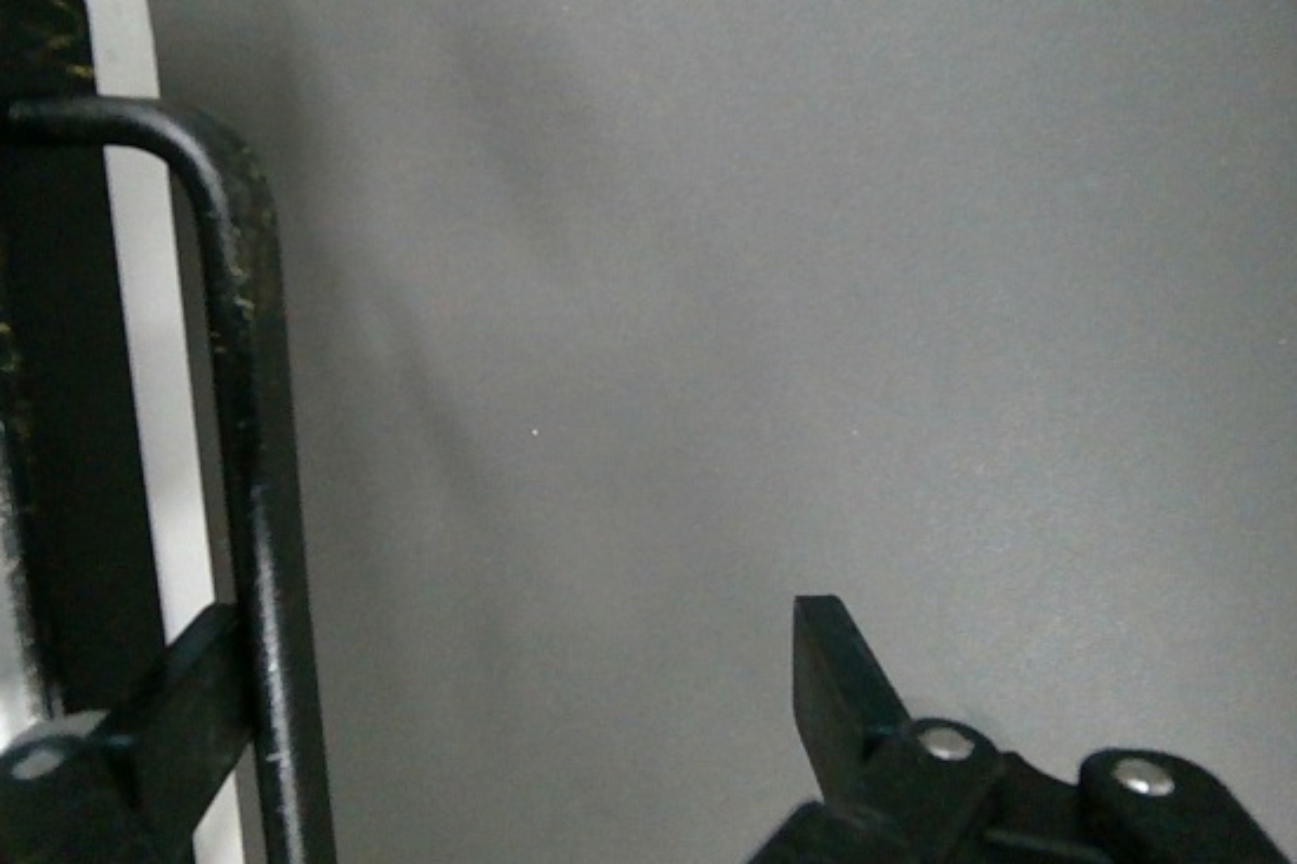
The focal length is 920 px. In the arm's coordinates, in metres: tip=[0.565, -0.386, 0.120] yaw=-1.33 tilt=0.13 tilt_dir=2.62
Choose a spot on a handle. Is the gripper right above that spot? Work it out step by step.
Handle: at (248, 443)
Going straight down, the gripper lands at: (594, 432)
Offset right in the image ≈ -0.030 m
Offset up in the image ≈ 0.053 m
Image right, in the arm's axes = (cos(yaw), sin(yaw)) = (cos(-1.33), sin(-1.33)) = (0.238, -0.971)
Image up, in the arm's axes = (-sin(yaw), cos(yaw)) = (0.971, 0.238)
Move = offset right × image right + offset up × image up = -0.030 × (0.238, -0.971) + 0.053 × (0.971, 0.238) = (0.044, 0.042) m
Target = tip + move = (0.565, -0.386) + (0.044, 0.042) = (0.609, -0.344) m
Length of the move = √(0.044² + 0.042²) = 0.061 m
Lined up (within 0.02 m)? 0.061 ≥ 0.02, so no
